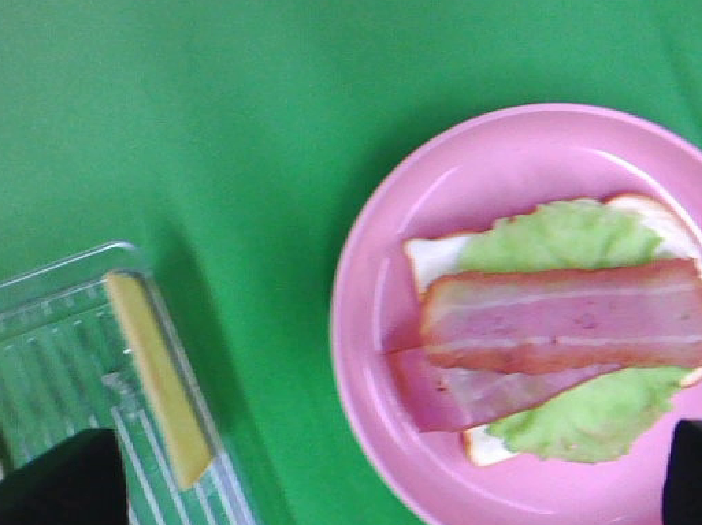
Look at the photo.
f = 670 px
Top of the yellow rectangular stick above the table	8.4 cm
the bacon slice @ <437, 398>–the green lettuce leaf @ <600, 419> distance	7.4 cm
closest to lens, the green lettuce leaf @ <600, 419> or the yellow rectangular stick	The yellow rectangular stick
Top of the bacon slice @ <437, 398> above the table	3.7 cm
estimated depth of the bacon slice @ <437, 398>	30.0 cm
